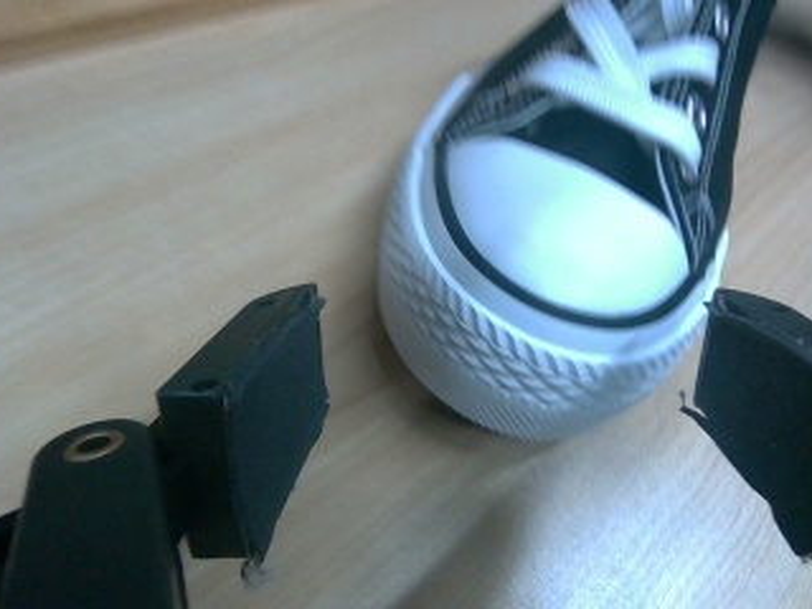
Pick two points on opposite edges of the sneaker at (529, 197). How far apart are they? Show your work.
Actual span ≈ 8.1 cm
Opposite edges: (402, 173), (724, 234)
Span in the image = sqrt((724 - 402)^2 + (234 - 173)^2) = 328 px
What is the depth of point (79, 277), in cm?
13.2
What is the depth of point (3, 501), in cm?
10.4
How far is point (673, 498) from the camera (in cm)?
13.6
